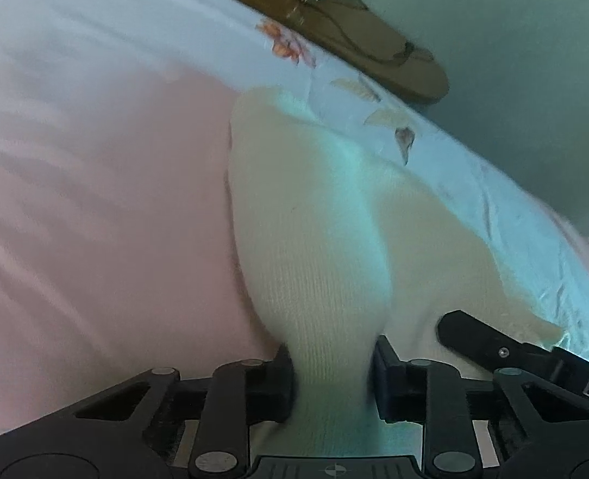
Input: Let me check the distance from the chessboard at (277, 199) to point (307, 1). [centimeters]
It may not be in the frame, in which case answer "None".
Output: None
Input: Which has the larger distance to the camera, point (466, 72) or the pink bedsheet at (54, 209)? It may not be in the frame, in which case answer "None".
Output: Point (466, 72)
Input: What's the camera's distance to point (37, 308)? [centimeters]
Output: 13.1 cm
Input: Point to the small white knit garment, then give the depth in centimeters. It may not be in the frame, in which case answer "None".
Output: (314, 219), 15.9 cm
